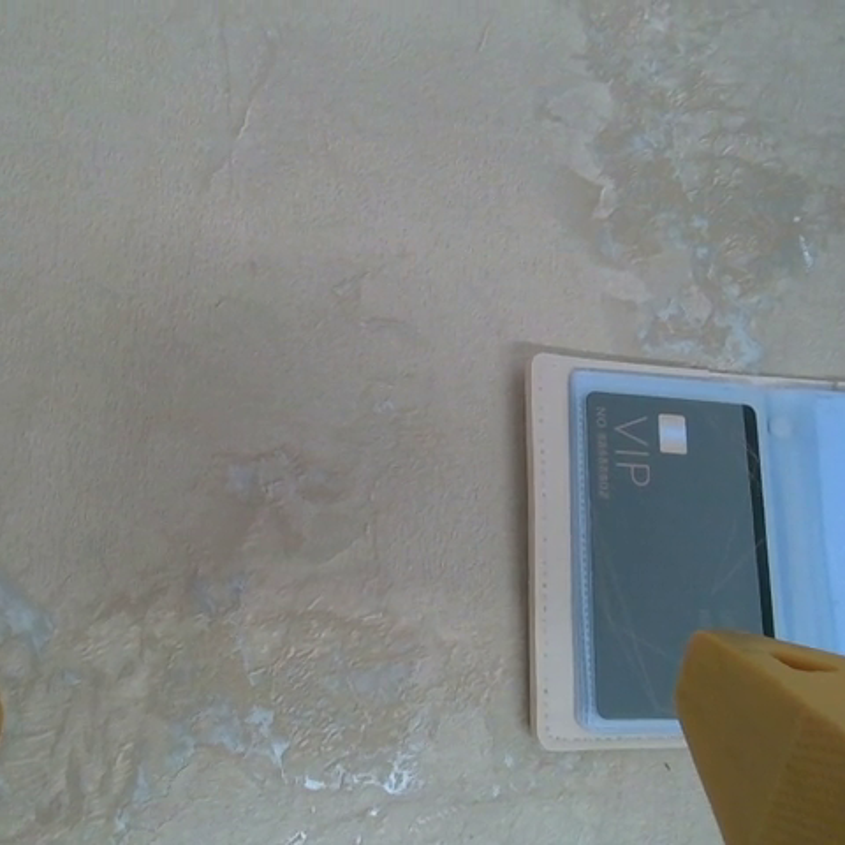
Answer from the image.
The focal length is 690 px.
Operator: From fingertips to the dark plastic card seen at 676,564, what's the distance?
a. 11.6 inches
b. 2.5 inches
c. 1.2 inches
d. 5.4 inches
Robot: d. 5.4 inches
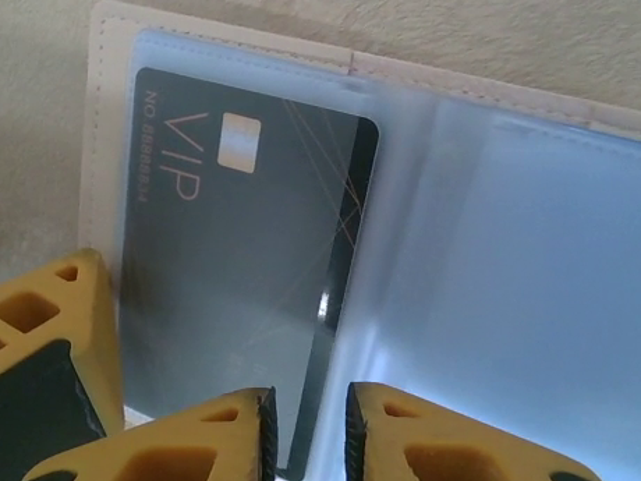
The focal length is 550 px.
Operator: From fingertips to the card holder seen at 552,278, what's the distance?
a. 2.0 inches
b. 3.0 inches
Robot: a. 2.0 inches
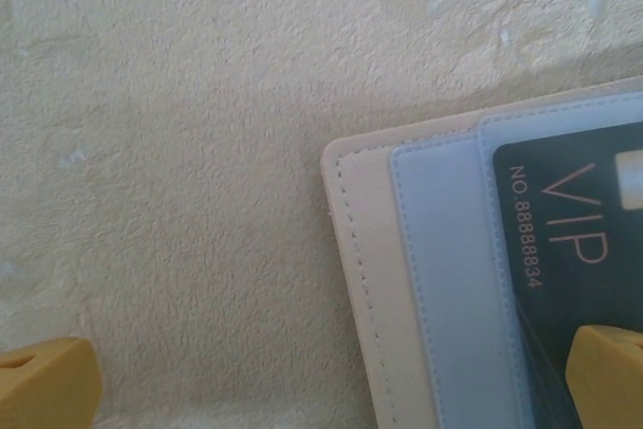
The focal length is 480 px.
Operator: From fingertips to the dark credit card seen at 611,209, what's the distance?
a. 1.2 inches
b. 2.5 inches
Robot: b. 2.5 inches
